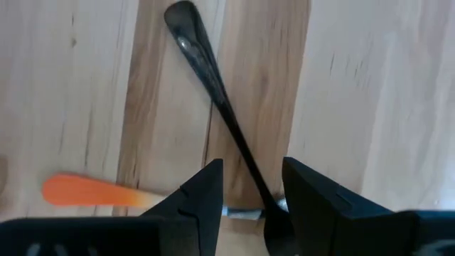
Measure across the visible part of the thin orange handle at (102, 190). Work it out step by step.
True span ≈ 5.4 cm
Edges: (42, 189), (143, 191)
Span in pixels = √((143 − 42)² + (191 − 189)²) = 101 px
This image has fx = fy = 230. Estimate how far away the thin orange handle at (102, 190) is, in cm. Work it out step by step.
Depth = focal length × true span ÷ span in pixels = 230 × 5.4 ÷ 101 = 12.3 cm
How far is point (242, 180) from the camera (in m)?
0.124
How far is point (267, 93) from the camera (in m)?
0.121
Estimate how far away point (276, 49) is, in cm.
11.9
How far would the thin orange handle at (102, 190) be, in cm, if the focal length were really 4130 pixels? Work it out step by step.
Depth = focal length × true span ÷ span in pixels = 4130 × 5.4 ÷ 101 = 220.8 cm
